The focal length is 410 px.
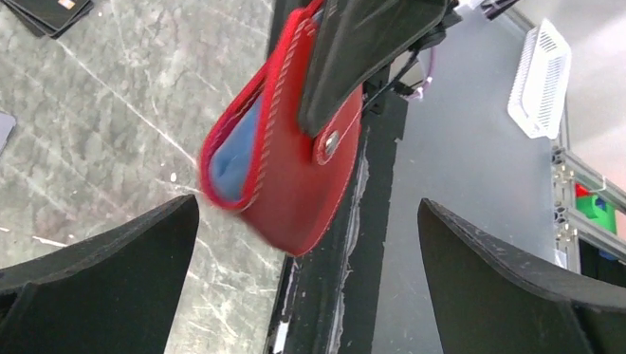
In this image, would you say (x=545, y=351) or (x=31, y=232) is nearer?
(x=545, y=351)

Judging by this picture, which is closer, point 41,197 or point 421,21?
point 421,21

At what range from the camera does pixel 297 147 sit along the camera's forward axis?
0.445 ft

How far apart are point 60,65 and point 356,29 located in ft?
1.105

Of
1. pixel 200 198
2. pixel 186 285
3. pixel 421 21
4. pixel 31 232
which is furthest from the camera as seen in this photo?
pixel 200 198

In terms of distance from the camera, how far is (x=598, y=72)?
1.188 metres

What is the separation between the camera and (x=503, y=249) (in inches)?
3.82

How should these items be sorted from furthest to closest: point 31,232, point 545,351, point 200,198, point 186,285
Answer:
1. point 200,198
2. point 186,285
3. point 31,232
4. point 545,351

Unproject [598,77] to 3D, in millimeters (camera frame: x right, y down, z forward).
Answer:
(877, -306, 1213)

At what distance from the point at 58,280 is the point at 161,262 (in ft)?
0.143

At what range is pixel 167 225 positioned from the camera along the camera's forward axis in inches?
4.81

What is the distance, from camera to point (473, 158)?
0.646m

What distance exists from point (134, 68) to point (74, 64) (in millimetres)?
50

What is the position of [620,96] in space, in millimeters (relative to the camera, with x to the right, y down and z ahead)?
(1006, -263, 1288)

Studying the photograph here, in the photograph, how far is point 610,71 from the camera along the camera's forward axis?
1181 mm

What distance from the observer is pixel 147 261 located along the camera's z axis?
0.109 m

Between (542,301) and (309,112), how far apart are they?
8.6 centimetres

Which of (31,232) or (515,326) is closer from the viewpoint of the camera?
(515,326)

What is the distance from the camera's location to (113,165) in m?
0.367

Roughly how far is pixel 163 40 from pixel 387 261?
0.355 meters

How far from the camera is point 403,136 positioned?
0.570 m

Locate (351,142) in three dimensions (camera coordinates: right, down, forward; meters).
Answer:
(0.016, -0.014, 0.172)

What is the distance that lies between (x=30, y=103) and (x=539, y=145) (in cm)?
79.2
